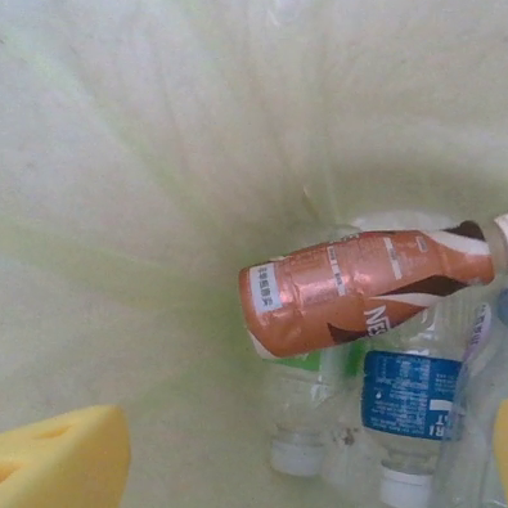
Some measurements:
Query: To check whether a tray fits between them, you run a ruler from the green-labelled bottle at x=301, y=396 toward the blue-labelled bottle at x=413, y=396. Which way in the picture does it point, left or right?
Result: right
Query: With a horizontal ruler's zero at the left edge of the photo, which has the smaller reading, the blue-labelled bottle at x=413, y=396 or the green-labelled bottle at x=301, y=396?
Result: the green-labelled bottle
